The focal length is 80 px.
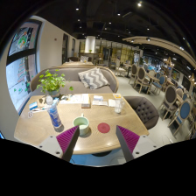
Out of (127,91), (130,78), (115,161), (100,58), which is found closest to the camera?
(115,161)

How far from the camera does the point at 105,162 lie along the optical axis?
0.755m

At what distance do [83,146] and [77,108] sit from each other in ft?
1.168

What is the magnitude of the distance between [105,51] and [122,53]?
5.119 ft

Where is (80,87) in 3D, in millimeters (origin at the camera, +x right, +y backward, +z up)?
(-333, -1418, 183)

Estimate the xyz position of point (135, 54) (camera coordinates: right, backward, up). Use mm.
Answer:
(3507, -5656, 4005)

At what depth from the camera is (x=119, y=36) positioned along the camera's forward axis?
424.5 centimetres

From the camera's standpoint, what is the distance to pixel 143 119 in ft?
2.949

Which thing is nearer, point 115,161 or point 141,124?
point 141,124

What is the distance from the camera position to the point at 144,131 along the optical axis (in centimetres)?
48.8

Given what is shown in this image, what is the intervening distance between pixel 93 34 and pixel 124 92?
4.544 meters

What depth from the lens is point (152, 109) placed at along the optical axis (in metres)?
0.826

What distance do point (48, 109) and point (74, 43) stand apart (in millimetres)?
6440

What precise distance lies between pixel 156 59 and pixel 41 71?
8148 millimetres

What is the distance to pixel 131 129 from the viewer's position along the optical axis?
1.693ft

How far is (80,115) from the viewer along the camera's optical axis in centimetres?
58.7

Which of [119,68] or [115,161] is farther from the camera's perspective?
[119,68]

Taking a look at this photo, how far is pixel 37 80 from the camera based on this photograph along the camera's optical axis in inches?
47.85

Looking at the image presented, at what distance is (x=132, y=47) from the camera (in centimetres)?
530.0

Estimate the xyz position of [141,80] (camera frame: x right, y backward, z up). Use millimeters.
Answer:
(1600, -2489, 622)

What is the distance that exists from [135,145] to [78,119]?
451 mm

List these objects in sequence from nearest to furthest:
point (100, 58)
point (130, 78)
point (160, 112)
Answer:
point (160, 112), point (130, 78), point (100, 58)

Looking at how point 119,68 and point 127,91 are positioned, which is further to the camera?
point 119,68
